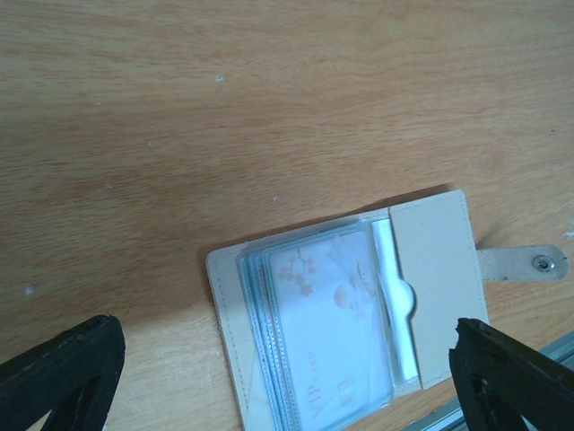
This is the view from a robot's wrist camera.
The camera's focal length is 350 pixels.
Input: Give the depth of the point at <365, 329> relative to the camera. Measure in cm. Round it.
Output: 17 centimetres
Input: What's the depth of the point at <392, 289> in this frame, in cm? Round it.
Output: 19 centimetres
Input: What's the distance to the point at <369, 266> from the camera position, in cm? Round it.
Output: 18 centimetres
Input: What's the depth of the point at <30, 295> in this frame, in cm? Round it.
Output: 13 centimetres
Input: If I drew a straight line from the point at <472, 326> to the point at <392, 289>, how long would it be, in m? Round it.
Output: 0.10 metres
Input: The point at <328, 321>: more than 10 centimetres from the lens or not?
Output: yep
